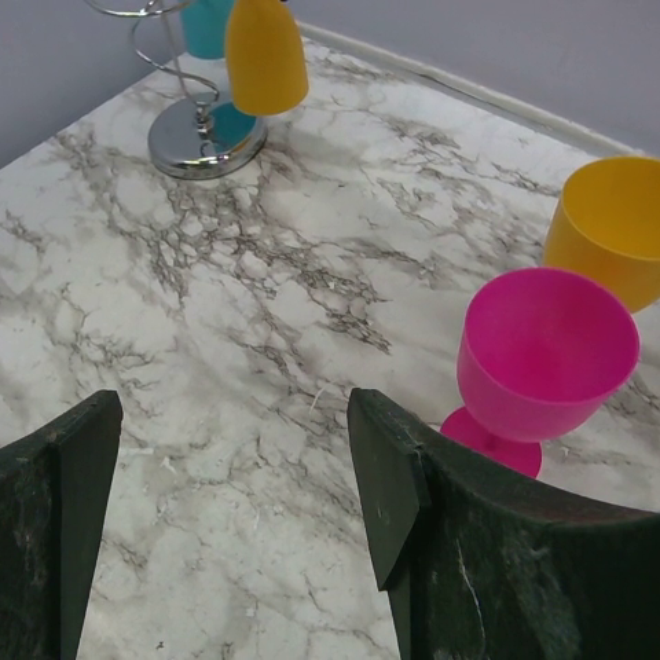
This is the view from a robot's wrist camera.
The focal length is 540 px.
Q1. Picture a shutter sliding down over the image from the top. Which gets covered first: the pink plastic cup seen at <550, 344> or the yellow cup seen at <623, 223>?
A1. the yellow cup

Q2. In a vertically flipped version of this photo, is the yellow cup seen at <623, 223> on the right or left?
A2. right

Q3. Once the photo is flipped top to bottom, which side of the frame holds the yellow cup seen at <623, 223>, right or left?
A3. right

